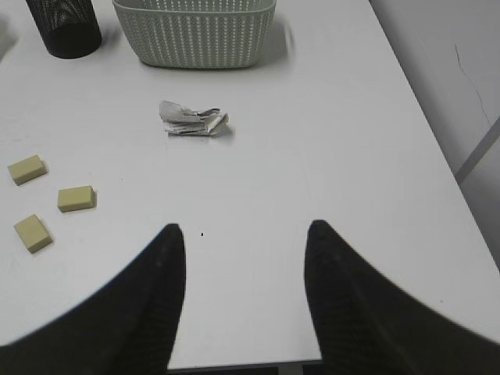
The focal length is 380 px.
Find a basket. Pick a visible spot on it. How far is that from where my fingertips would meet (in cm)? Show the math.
Where the fingertips would meet: at (248, 253), depth ≈ 12.1 cm
Basket: at (198, 34), depth ≈ 46.3 cm
Forward = object depth − fingertip depth = 46.3 − 12.1 = 34.2 cm
Right of the fingertips ≈ -6.2 cm
Down from the fingertips ≈ -19.2 cm
Total distance = √(forward² + right² + down²) = √(34.2² + (-6.2)² + (-19.2)²) = 39.7 cm
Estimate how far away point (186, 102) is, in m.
0.475
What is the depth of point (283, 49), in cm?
54.6
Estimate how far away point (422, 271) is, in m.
0.349
